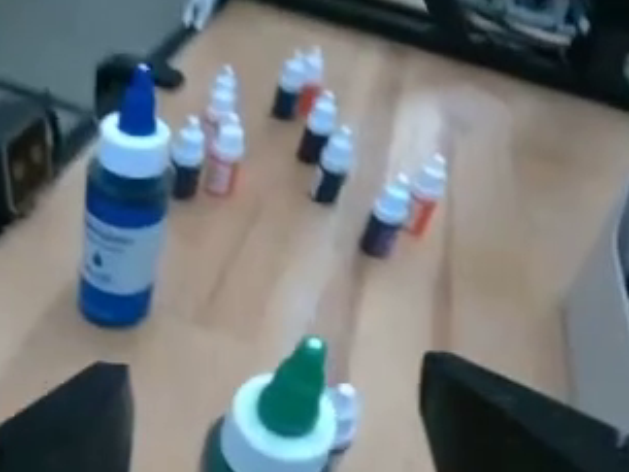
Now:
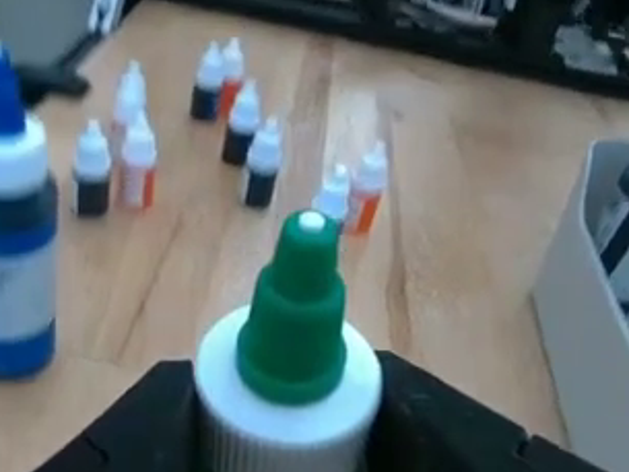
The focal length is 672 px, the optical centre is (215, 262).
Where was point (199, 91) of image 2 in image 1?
[281, 92]
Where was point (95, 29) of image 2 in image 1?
[190, 25]
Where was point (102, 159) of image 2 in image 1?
[196, 149]
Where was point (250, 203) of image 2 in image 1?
[320, 199]
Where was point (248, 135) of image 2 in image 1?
[323, 136]
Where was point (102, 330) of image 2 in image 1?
[188, 295]
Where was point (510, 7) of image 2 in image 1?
[584, 30]
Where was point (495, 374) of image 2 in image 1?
[521, 367]
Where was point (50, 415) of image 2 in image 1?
[146, 358]
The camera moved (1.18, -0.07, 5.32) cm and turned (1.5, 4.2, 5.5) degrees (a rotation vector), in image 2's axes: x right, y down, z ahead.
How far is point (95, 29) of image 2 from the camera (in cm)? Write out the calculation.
In image 1: (190, 25)
Lens distortion: small
Without the rotation = (190, 25) rotated by (-1.5, -4.2, -5.5) degrees = (119, 49)
Parallax in x = 119 − 95 = 24 px
Pixels from centre = 119 − 215 = -96 px
Depth = (focal length × move right − pixels from centre × move ahead) ÷ parallax = (672 × 1.18 − (-96) × 5.32) ÷ 24 = (792.96 − (-510.72)) ÷ 24 = 1303.68 ÷ 24 = 54.3 cm
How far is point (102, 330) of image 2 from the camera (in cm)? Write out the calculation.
In image 1: (188, 295)
Lens distortion: small
Without the rotation = (188, 295) rotated by (-1.5, -4.2, -5.5) degrees = (143, 318)
Parallax in x = 143 − 102 = 41 px
Pixels from centre = 143 − 215 = -72 px
Depth = (focal length × move right − pixels from centre × move ahead) ÷ parallax = (672 × 1.18 − (-72) × 5.32) ÷ 41 = (792.96 − (-383.04)) ÷ 41 = 1176 ÷ 41 = 28.7 cm
